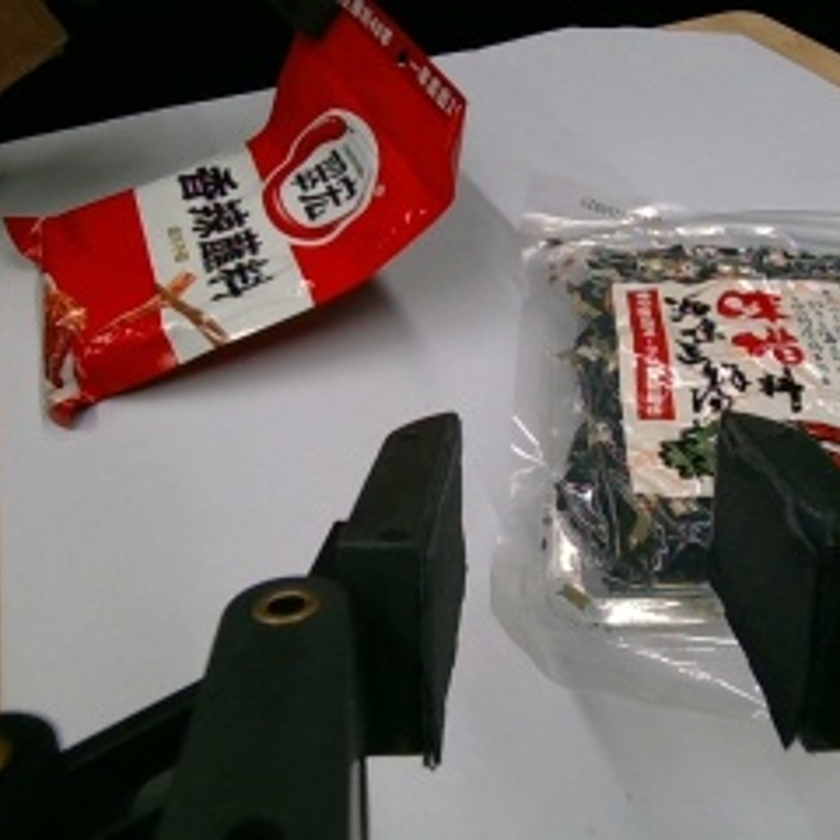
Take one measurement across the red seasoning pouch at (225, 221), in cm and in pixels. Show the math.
Actual span ≈ 19.9 cm
Edge pixels: (47, 349), (438, 70)
Span in the image = √((438 − 47)² + (349 − 70)²) = 480 px
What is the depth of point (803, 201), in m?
0.398
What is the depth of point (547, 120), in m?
0.466
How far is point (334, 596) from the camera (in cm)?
7.1
